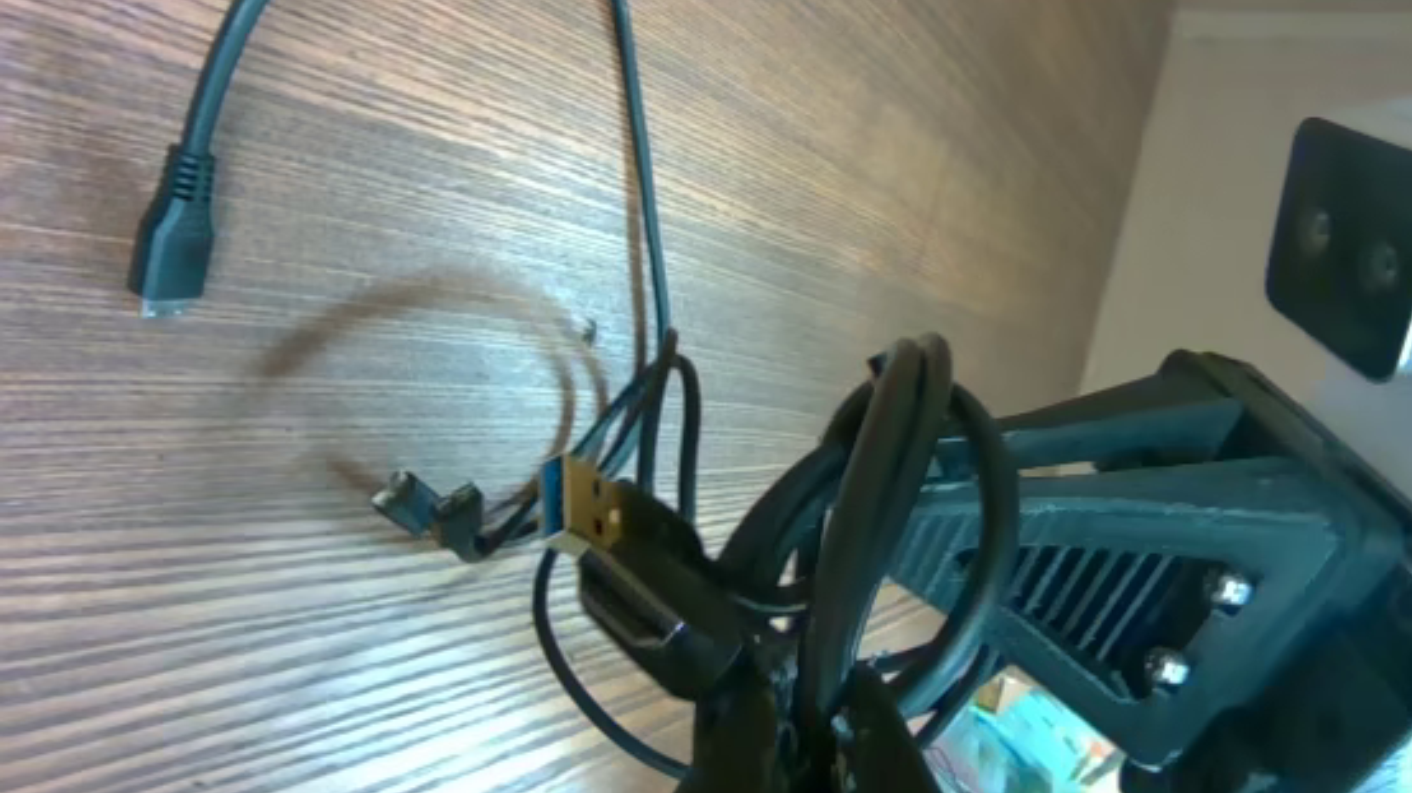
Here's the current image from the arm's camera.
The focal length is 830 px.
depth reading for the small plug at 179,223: 0.202 m
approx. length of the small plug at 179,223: 0.042 m
